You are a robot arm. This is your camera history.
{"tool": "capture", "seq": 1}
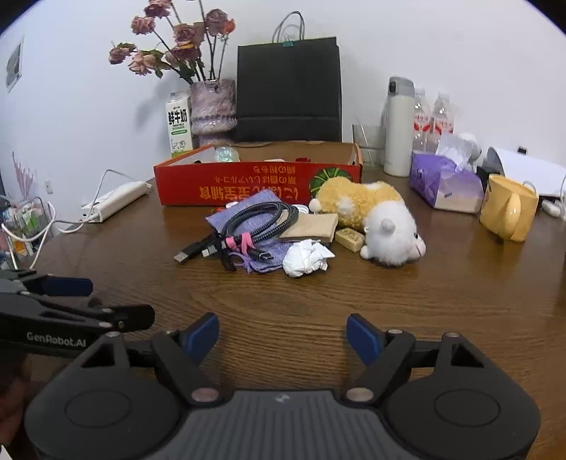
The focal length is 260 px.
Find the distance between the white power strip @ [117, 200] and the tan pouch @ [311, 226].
approx. 14.7in
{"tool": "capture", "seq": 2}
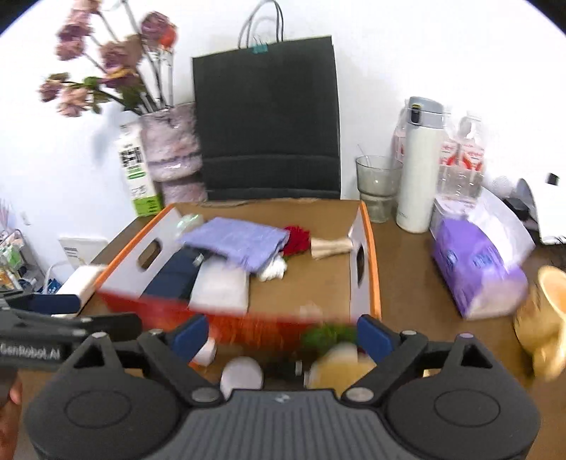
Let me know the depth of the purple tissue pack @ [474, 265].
approx. 9.8in
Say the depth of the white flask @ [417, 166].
approx. 14.0in
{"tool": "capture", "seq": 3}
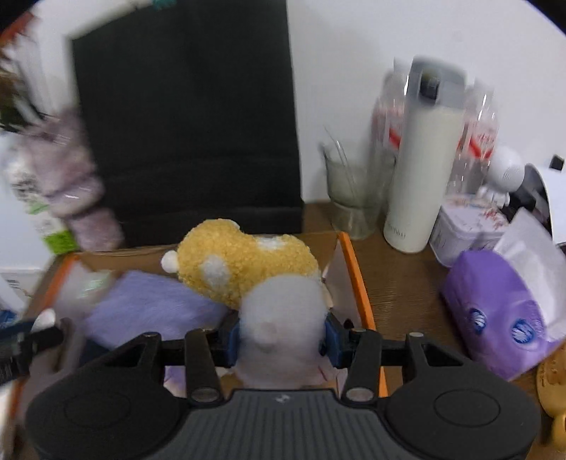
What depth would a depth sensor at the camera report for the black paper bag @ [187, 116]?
approx. 8.5in
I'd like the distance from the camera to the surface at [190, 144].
approx. 9.4in
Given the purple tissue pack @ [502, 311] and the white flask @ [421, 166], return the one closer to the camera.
the purple tissue pack
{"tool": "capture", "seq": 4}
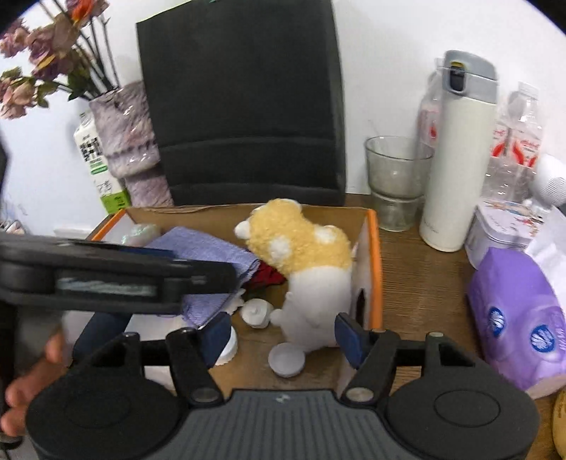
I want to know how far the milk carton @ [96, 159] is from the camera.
approx. 14.8in
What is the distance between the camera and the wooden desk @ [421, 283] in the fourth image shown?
approx. 10.0in
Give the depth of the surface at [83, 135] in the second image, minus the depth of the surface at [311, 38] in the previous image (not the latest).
13.0in
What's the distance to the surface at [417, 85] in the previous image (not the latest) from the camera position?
approx. 7.0in
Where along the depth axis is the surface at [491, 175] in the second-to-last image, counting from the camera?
approx. 11.9in
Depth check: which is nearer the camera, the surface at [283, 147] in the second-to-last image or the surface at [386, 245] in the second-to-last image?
the surface at [283, 147] in the second-to-last image
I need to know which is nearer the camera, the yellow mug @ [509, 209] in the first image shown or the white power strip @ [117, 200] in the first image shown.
the yellow mug
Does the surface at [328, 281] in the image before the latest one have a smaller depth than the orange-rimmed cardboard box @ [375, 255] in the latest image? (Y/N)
N
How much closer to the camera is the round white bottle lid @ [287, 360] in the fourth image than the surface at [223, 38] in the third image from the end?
6.9in
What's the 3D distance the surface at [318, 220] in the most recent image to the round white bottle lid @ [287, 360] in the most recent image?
approx. 5.3in
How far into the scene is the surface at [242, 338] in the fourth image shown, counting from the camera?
approx. 9.1in
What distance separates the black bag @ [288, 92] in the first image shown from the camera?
approx. 20.5in
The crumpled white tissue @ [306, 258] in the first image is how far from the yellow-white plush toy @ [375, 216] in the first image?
approx. 3.3in
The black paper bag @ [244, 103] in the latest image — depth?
approx. 10.0in
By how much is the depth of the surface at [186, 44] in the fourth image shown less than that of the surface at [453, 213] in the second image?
5.2in
